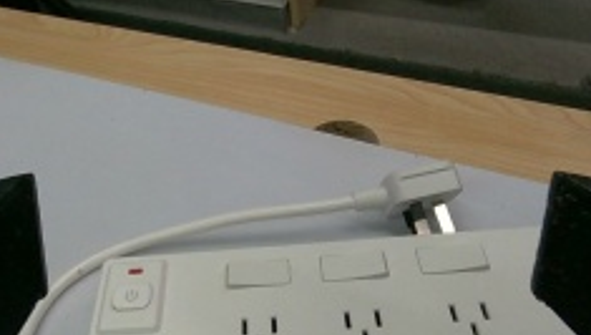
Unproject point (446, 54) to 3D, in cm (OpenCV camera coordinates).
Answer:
(39.7, -30.2, 149.6)

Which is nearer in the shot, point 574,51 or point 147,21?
point 574,51

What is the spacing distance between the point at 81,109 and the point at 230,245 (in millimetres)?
177

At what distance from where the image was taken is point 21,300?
81 millimetres

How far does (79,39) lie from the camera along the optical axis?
50.1 centimetres

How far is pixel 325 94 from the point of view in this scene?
420 mm

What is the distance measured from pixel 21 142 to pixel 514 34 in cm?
145.7

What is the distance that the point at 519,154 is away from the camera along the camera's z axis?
36.4cm

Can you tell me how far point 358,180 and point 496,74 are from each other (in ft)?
3.975

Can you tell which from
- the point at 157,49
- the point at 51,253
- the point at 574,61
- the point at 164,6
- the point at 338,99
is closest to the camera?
the point at 51,253

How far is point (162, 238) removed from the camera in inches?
11.37

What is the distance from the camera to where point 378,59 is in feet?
4.891

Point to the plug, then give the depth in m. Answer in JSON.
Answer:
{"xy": [423, 200], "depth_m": 0.281}

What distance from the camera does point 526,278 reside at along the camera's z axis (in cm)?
24.7

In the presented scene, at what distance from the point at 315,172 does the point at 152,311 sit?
0.134 metres

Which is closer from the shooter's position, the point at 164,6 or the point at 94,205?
the point at 94,205

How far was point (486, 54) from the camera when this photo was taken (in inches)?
58.44

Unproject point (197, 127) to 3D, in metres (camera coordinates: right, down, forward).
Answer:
(-0.067, -0.028, 0.369)
